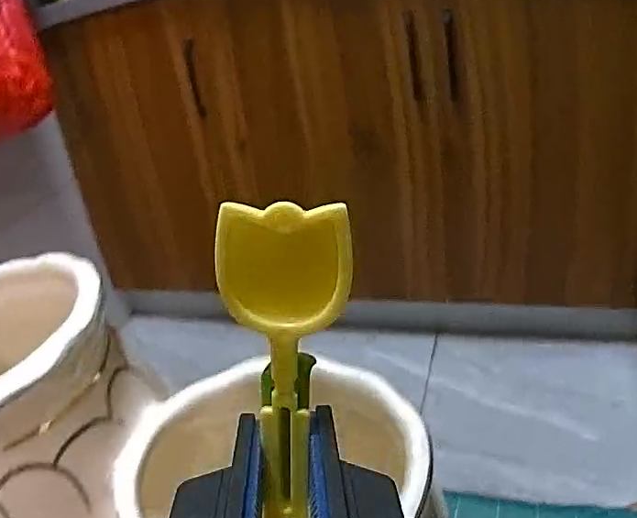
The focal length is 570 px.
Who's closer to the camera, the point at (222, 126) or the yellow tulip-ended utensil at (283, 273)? the yellow tulip-ended utensil at (283, 273)
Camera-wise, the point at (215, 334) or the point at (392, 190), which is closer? the point at (392, 190)
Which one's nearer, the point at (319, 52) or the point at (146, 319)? the point at (319, 52)
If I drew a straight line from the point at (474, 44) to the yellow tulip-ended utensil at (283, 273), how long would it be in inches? about 33.6 inches
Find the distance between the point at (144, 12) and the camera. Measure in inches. about 37.3 inches
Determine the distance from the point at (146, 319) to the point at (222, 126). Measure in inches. about 22.8 inches
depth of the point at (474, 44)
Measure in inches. about 33.0 inches
